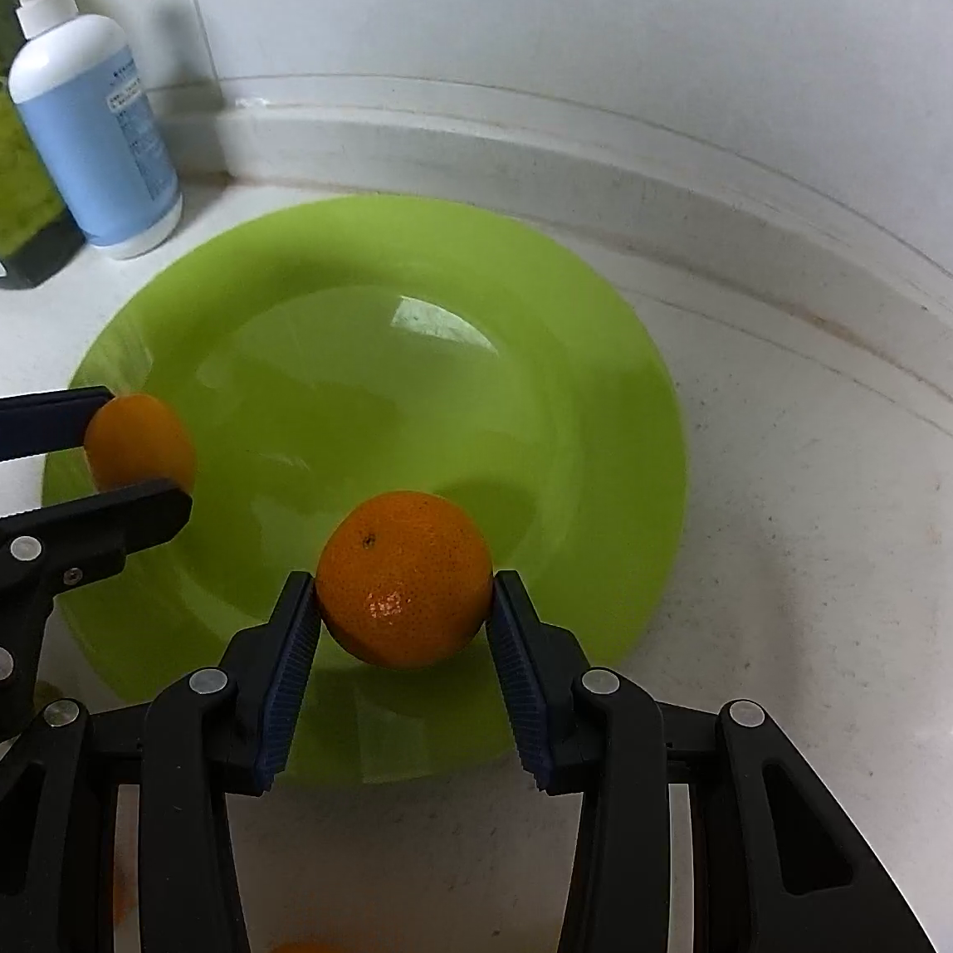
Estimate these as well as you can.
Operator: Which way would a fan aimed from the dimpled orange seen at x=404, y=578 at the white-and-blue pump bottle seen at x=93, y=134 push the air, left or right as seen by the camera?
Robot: left
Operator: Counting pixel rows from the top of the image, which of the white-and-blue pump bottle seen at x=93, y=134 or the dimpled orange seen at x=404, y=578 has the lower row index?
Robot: the white-and-blue pump bottle
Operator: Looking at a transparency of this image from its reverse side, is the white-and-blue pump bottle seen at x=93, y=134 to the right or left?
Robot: right
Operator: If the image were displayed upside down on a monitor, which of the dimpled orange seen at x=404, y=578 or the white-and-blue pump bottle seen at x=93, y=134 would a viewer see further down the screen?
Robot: the white-and-blue pump bottle
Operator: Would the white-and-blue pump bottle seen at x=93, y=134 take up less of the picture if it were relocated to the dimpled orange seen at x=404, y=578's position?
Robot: no
